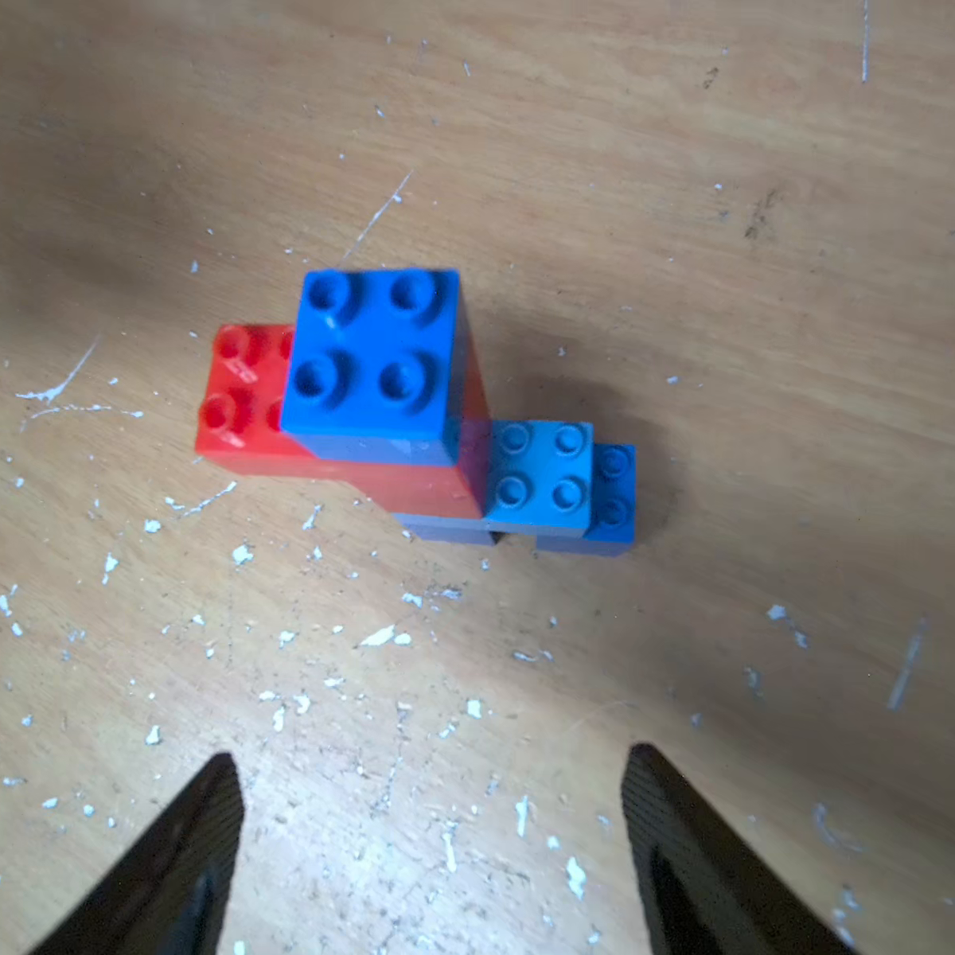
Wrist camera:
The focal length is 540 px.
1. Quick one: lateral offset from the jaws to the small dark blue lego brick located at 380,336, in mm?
left: 8 millimeters
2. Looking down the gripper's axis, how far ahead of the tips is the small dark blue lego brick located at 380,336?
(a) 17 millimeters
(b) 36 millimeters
b
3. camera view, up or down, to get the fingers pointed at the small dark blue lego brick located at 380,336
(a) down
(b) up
b
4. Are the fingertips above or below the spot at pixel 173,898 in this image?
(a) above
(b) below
a
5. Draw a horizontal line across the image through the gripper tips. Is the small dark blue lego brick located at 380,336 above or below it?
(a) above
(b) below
a
